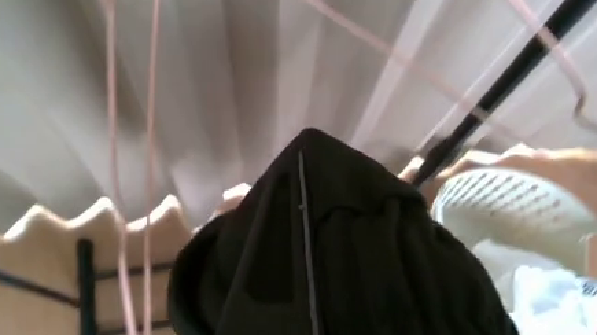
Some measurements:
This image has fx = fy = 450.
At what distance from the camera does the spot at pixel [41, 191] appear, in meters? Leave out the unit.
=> 1.11
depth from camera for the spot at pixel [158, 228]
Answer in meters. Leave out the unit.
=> 1.36
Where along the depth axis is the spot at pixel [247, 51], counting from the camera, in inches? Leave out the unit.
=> 31
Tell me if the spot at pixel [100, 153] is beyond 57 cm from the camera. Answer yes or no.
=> Yes.
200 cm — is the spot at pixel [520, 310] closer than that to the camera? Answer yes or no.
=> Yes.
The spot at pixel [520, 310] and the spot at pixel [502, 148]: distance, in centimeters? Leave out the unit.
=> 64
